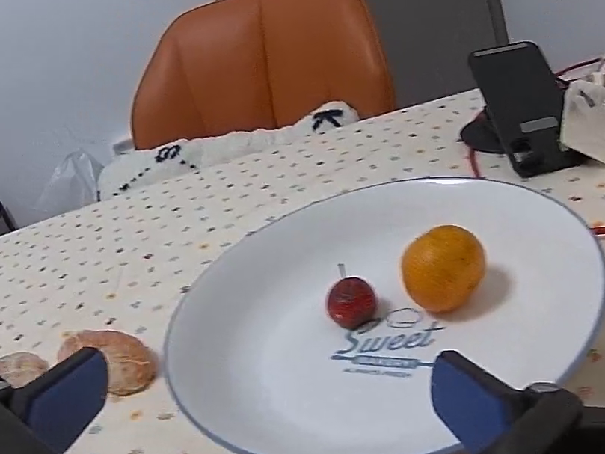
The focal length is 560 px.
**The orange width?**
0.04 m

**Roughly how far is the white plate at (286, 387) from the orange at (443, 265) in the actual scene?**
0.09 m

